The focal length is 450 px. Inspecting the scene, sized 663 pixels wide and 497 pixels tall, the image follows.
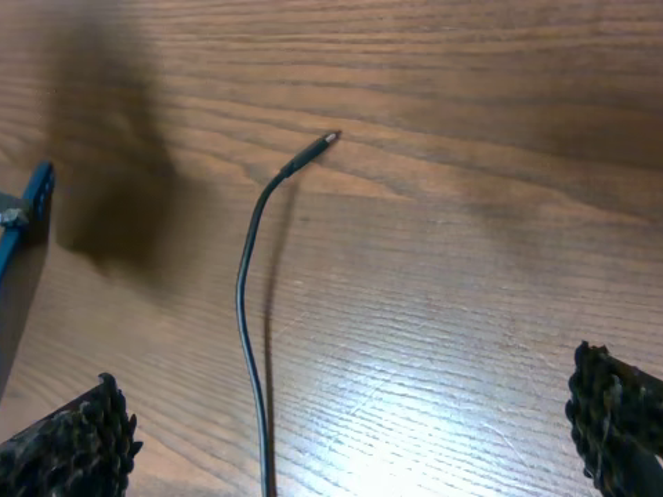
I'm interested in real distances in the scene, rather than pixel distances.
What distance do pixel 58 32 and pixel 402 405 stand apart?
387 mm

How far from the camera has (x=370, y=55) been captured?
0.247m

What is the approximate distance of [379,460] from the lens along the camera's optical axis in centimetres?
22.8

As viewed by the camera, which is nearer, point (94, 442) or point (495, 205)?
point (94, 442)

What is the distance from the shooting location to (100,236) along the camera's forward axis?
1.058 ft

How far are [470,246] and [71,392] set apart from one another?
0.969ft

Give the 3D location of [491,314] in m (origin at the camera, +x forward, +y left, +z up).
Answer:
(0.212, -0.076, -0.031)

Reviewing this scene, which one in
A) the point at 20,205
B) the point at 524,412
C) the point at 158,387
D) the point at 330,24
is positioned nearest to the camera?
the point at 524,412

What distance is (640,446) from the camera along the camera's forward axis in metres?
0.075

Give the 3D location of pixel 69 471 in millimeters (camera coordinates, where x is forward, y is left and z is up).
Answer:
(76, 45, -38)

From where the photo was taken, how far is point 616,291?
19.2 cm

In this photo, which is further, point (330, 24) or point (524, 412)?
point (330, 24)

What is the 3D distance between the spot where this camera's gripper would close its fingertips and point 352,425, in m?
0.152

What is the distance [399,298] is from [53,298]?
0.268m

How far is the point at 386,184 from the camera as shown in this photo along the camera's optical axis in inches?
9.36

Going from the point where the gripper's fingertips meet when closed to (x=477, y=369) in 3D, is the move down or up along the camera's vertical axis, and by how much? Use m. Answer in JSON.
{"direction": "down", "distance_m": 0.023}

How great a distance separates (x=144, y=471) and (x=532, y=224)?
10.93 inches

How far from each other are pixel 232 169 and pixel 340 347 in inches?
5.03

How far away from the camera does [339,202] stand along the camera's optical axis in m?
0.248

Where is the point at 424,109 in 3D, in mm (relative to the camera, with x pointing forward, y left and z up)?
(232, -49, 72)

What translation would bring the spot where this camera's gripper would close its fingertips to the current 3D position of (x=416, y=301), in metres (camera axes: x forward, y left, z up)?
(0.131, -0.042, 0.008)

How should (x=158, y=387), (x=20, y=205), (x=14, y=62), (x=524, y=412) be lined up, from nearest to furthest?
(x=524, y=412) → (x=20, y=205) → (x=158, y=387) → (x=14, y=62)

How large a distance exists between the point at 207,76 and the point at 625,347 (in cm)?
27.9

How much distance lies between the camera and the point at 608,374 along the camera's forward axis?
0.087 metres

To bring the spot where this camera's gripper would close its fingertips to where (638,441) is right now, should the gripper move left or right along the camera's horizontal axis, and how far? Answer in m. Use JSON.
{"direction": "right", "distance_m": 0.052}

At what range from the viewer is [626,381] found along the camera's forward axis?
8.3cm
